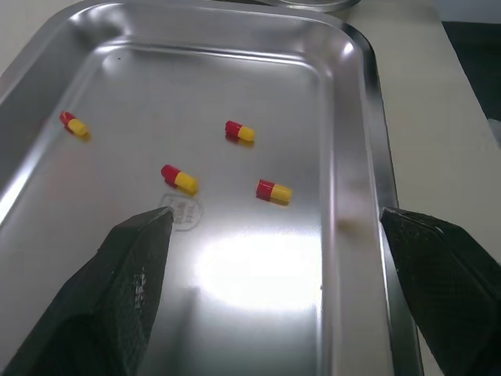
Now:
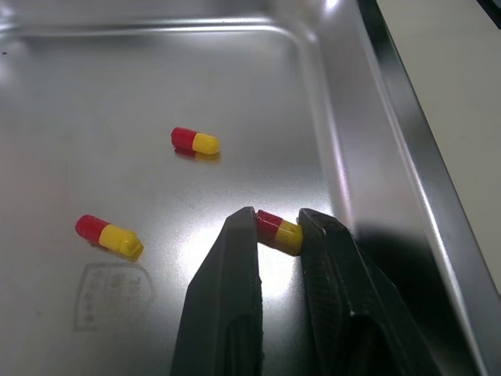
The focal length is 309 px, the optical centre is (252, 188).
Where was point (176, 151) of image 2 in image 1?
[226, 136]
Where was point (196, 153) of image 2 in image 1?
[238, 139]
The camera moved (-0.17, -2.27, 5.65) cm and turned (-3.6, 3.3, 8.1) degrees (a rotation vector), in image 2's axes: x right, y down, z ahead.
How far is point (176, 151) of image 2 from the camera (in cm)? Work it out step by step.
Match in image 1: (226, 136)
Lens distortion: small
With the camera's turn undone = (226, 136) rotated by (3.6, -3.3, -8.1) degrees = (199, 121)
Disparity in y = 121 − 151 = -30 px
Pixels from centre = 121 − 188 = -67 px
Depth = (focal length × move down − pixels from centre × move ahead) / disparity = (309 × (-2.27) − (-67) × 5.65) / (-30) = (-701.43 − (-378.55)) / (-30) = -322.88 / (-30) = 10.8 cm
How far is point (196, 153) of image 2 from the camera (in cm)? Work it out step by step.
Match in image 1: (238, 139)
Lens distortion: small
With the camera's turn undone = (238, 139) rotated by (3.6, -3.3, -8.1) degrees = (212, 122)
Disparity in y = 122 − 153 = -31 px
Pixels from centre = 122 − 188 = -66 px
Depth = (focal length × move down − pixels from centre × move ahead) / disparity = (309 × (-2.27) − (-66) × 5.65) / (-31) = (-701.43 − (-372.9)) / (-31) = -328.53 / (-31) = 10.6 cm
